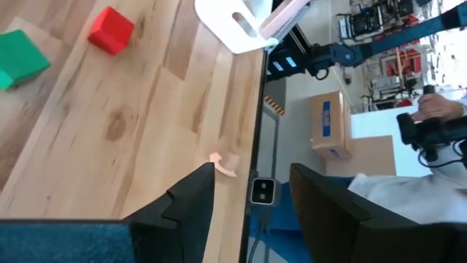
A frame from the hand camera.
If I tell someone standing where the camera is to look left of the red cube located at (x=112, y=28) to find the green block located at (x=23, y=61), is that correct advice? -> Yes.
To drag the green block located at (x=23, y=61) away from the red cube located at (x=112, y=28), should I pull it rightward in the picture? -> No.
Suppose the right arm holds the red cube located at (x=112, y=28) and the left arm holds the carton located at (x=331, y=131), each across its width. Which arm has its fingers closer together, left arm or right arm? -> Right arm.
